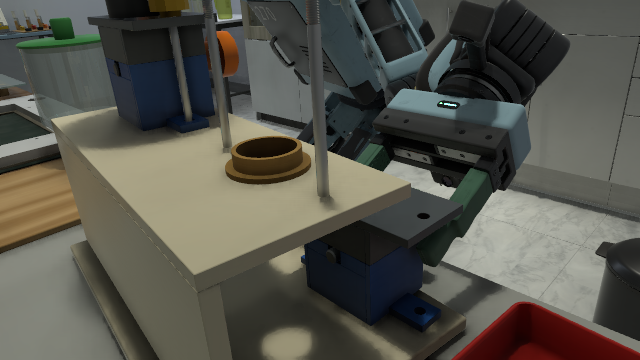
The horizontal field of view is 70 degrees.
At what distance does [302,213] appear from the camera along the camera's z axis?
0.20m

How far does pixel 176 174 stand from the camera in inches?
9.97

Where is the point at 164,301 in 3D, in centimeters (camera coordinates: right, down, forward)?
(-7.5, 5.9, 22.0)

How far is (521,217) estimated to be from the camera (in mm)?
1969

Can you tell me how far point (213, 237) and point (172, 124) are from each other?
172 mm

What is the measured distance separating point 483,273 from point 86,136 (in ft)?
5.04

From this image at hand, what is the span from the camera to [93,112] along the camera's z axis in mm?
398

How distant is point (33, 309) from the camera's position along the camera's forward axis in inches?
14.10

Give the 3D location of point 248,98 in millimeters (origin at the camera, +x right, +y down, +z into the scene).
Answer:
(-682, -777, 4335)

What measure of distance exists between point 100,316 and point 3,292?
105mm

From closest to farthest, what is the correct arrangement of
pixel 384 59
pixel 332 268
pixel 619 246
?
pixel 332 268, pixel 384 59, pixel 619 246

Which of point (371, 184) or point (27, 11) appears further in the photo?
point (27, 11)

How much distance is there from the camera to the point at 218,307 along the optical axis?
0.17 meters

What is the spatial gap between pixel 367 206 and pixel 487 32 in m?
0.18

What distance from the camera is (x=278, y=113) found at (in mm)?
3359

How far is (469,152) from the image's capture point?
0.33 metres

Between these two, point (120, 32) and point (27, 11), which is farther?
point (27, 11)

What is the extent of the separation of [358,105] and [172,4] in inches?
36.81

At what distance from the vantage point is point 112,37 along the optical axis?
328 millimetres

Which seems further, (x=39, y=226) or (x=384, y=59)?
(x=384, y=59)

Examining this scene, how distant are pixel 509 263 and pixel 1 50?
402.0 cm

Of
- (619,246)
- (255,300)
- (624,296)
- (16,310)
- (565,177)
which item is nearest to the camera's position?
(255,300)

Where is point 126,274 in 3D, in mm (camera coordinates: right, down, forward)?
(-125, 61, 293)
